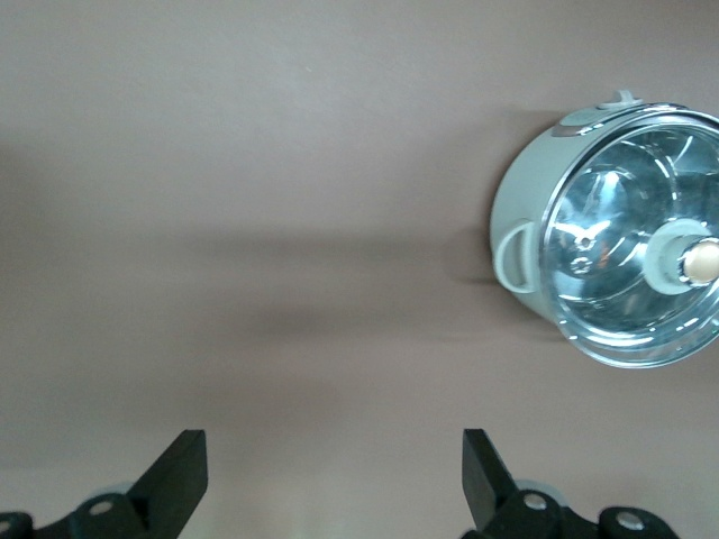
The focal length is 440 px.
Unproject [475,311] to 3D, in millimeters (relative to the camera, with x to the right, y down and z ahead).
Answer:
(145, 48, 560)

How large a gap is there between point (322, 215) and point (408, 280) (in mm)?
132

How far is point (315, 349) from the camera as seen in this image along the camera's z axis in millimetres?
547

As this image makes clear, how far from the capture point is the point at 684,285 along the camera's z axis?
1.220ft

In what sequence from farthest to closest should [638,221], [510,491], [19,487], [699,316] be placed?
[19,487] > [638,221] > [699,316] > [510,491]

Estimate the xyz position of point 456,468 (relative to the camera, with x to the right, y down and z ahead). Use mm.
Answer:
(134, 277, 618)

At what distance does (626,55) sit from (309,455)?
2.071ft

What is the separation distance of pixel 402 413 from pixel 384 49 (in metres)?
0.45

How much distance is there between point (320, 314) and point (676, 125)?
41.4cm

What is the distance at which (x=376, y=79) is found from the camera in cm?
47.7

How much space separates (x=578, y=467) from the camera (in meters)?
0.64

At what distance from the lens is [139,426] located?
54.5cm

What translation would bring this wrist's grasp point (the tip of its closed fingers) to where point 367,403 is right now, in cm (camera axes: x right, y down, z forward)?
(1.7, 10.9, 41.0)

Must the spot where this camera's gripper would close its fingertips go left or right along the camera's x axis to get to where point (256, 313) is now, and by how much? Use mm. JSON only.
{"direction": "left", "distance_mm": 118}

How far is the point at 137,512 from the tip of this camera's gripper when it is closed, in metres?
0.07

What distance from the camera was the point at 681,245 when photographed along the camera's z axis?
368 mm

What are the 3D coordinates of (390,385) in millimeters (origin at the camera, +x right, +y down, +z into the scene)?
(36, 146, 572)

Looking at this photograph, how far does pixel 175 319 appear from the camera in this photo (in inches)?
20.35

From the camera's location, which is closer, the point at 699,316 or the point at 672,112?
the point at 672,112

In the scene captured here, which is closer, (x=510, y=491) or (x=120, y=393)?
(x=510, y=491)

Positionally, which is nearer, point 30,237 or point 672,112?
point 672,112

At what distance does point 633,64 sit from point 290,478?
2.213 feet

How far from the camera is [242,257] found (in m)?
0.51

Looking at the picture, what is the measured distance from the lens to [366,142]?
49.2 cm

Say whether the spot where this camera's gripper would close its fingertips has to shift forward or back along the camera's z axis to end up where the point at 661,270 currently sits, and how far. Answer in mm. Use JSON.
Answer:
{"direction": "forward", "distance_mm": 216}

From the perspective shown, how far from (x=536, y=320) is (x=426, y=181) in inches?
9.42

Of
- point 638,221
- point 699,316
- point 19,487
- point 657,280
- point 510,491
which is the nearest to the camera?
point 510,491
